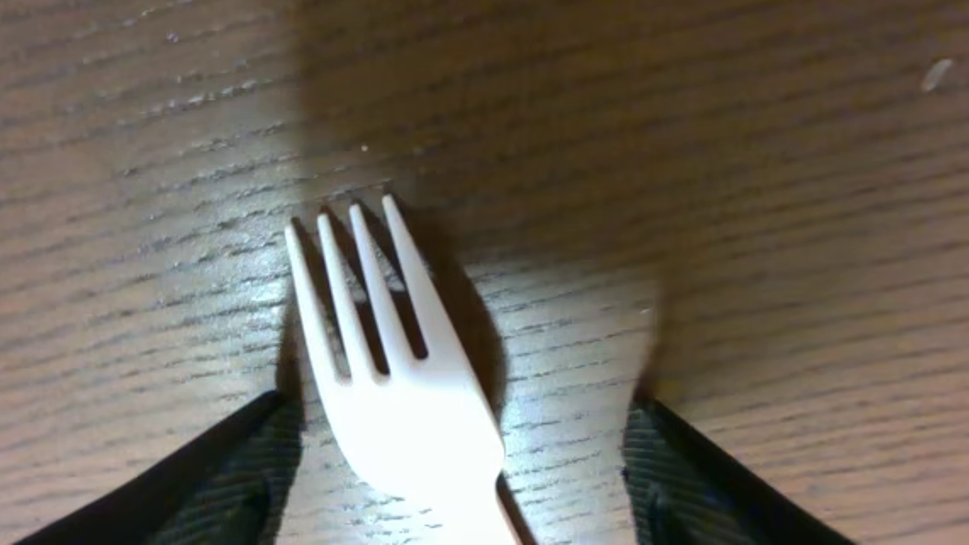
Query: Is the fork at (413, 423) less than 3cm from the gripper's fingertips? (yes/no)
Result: Yes
